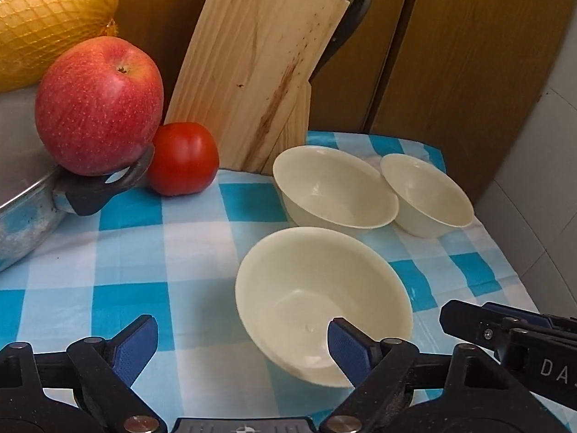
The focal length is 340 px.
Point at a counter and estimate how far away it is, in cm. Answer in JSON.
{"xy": [163, 255], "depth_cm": 26.7}
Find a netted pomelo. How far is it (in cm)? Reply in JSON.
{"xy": [16, 11], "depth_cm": 15.3}
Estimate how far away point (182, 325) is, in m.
0.229
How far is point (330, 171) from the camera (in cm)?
32.9
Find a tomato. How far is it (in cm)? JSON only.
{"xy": [183, 158], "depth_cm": 28.2}
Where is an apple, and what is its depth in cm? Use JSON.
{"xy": [99, 105], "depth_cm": 16.1}
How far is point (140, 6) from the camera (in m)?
0.278
